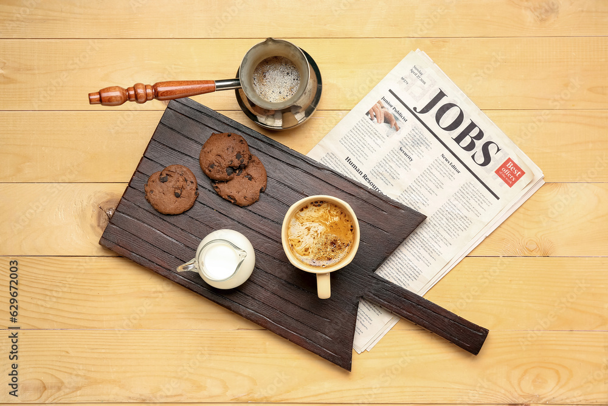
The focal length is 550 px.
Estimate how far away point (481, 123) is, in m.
0.67
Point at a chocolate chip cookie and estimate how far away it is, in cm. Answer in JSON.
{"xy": [172, 190], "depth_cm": 64.0}
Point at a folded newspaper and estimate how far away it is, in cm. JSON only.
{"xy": [427, 174], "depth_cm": 66.6}
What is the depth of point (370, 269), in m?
0.64
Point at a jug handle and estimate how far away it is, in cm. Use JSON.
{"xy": [158, 91], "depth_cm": 59.4}
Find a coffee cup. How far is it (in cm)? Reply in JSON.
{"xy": [320, 237], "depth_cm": 61.6}
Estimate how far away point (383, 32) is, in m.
0.67
